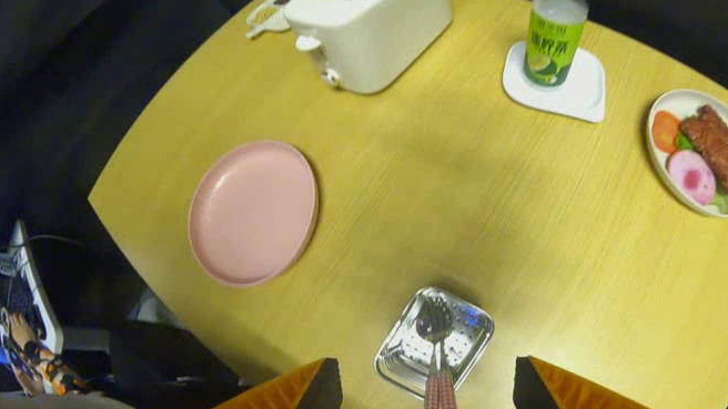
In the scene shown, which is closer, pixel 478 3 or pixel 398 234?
pixel 398 234

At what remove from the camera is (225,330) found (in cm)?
42.8

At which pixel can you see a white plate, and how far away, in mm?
(659, 159), 306 mm

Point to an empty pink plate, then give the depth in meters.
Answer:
(253, 212), 0.467 meters

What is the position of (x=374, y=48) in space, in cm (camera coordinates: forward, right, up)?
(39.7, 0.4, 21.3)

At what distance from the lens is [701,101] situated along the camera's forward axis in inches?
12.06

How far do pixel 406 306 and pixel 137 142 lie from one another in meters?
0.634

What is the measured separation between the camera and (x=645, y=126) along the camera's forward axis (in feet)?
1.152

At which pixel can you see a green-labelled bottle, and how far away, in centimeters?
(555,28), 28.9 centimeters

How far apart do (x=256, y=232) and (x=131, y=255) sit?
281 millimetres

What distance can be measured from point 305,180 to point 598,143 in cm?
36.4

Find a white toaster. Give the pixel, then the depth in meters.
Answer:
(376, 26), 0.370 meters

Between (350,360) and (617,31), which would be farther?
(617,31)

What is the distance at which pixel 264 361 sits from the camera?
397 mm

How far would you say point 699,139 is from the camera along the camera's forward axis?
28.8 cm

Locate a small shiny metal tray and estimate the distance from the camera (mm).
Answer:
(474, 327), 330 mm

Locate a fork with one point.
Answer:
(441,376)

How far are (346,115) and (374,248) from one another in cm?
21.6

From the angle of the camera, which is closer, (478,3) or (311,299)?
(311,299)

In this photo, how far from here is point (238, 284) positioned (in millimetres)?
421

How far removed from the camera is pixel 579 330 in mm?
300

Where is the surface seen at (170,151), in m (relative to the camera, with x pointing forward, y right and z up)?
(0.576, -0.348, 0.111)

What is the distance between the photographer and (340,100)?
1.645 feet
